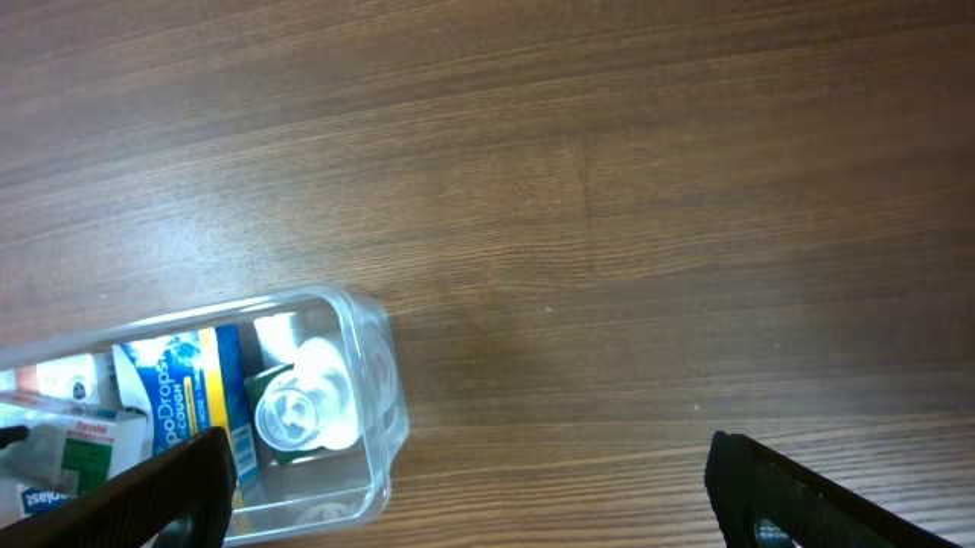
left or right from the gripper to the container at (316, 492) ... Left
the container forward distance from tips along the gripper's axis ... 192 mm
